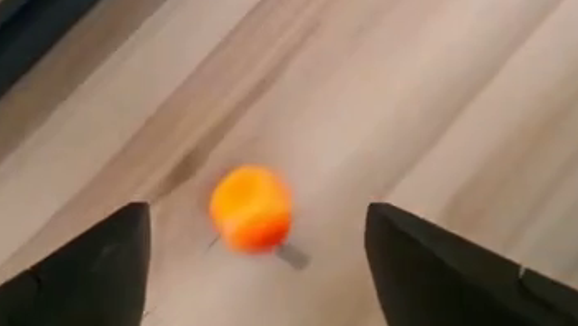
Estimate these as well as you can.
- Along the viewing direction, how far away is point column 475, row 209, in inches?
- About 9.2 inches
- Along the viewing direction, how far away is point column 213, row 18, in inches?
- About 7.4 inches
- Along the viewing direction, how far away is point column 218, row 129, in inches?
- About 7.6 inches
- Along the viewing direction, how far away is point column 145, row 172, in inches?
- About 7.4 inches
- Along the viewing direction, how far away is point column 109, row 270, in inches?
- About 3.0 inches
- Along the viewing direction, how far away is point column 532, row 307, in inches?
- About 2.7 inches
